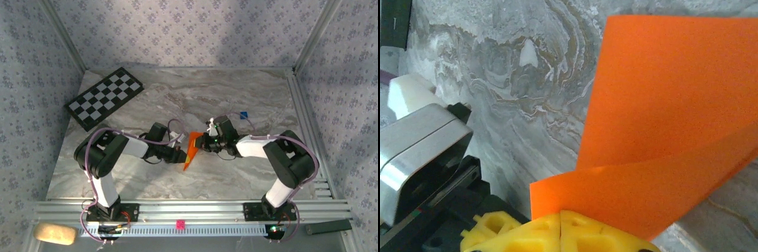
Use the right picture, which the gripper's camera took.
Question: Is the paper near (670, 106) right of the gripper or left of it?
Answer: right

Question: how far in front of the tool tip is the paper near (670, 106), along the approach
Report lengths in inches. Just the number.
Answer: 0.6

